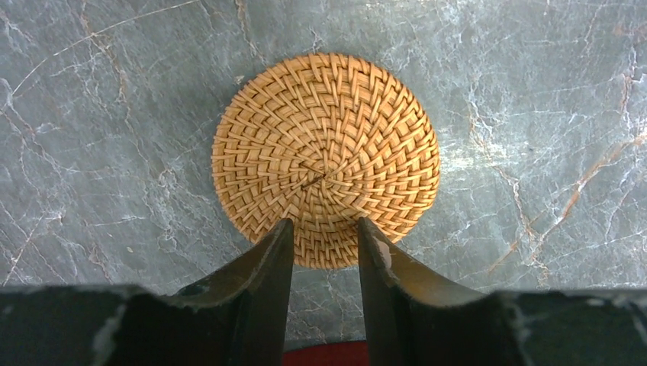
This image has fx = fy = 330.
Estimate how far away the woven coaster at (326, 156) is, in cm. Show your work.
Actual span: about 9.9 cm
Edge pixels: (226, 213), (420, 106)
Apparent span = sqrt((420 - 226)^2 + (213 - 106)^2) = 222 px
Distance = focal length * actual span / apparent span = 330 * 9.9 / 222 = 14.7 cm
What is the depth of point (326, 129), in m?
0.137
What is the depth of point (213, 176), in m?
0.148
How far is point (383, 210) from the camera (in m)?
0.148
